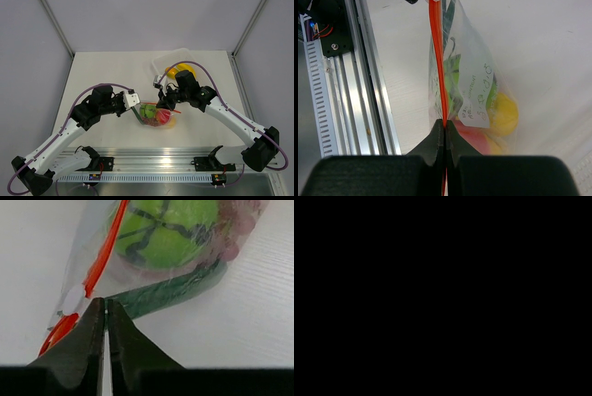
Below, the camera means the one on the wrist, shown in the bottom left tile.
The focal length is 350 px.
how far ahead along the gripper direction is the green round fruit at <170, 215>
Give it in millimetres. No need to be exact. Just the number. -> 76
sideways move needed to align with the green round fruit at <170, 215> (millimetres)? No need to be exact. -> right 36
